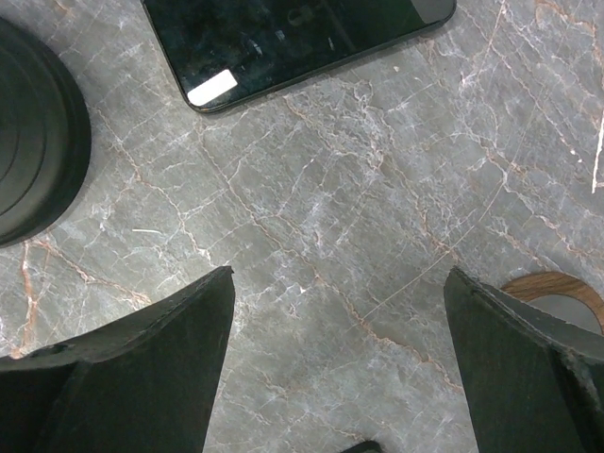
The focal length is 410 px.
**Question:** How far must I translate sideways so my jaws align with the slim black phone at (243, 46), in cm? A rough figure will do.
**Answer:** 5 cm left.

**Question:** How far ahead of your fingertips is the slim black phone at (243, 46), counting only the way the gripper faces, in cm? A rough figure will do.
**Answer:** 11 cm.

